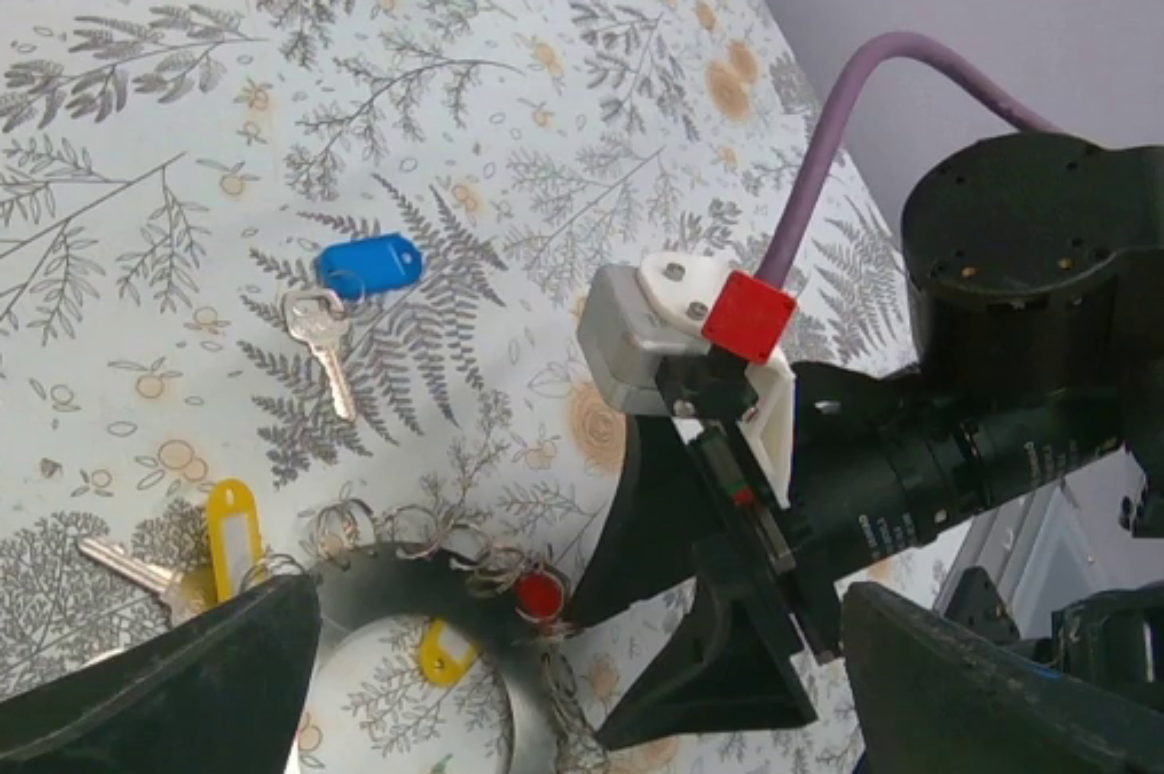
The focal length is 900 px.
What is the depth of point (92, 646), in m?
0.265
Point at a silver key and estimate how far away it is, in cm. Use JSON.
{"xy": [315, 314], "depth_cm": 34.0}
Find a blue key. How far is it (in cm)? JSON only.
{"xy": [360, 269], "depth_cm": 35.4}
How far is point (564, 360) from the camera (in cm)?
42.0
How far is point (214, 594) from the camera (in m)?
0.291
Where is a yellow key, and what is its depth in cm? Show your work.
Location: (447, 653)
Endpoints: (426, 679), (458, 634)
Apparent size = sqrt((458 - 426)^2 + (679 - 634)^2) = 55 px
Physical size ≈ 2.1 cm
Distance from the camera = focal length * physical size / apparent size = 900 * 2.1 / 55 = 34.4 cm
